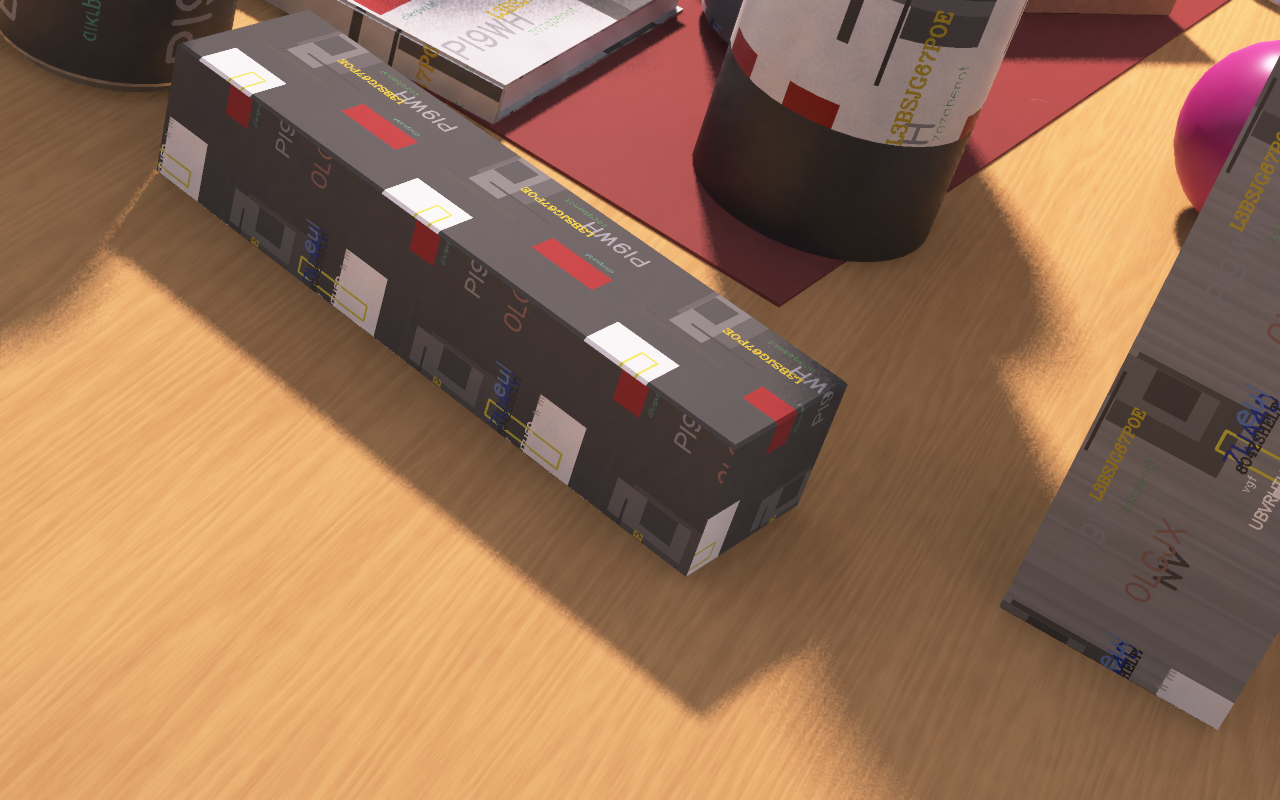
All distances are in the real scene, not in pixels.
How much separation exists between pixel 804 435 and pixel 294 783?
0.494 feet

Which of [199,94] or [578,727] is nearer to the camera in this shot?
[578,727]

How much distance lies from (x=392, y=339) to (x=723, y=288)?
0.109m

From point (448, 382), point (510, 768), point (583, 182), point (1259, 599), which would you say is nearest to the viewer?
point (510, 768)

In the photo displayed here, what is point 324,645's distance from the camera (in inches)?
17.22

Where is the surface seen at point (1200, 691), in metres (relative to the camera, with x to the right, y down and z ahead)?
(0.130, 0.068, 0.492)

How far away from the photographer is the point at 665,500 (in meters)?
0.481

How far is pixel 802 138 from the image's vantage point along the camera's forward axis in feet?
1.954

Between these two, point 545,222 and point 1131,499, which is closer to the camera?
point 1131,499

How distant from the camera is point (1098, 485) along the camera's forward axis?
0.481 meters

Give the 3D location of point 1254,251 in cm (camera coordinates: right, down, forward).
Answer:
(12.8, -3.1, 44.0)

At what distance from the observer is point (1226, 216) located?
44.0 centimetres

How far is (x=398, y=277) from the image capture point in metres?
0.512

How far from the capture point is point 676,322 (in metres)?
0.496

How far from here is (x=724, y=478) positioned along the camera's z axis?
1.535 feet

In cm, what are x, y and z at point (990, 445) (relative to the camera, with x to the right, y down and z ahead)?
(9.3, 1.2, 56.3)

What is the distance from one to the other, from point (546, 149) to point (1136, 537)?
22.3cm

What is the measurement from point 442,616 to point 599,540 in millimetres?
50

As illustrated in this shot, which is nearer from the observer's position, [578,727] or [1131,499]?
[578,727]

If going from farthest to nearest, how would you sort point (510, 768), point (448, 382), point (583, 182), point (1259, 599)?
1. point (583, 182)
2. point (448, 382)
3. point (1259, 599)
4. point (510, 768)

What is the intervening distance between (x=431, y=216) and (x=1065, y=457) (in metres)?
0.186

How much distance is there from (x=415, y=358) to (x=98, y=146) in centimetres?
11.3

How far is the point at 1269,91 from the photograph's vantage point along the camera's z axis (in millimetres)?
425
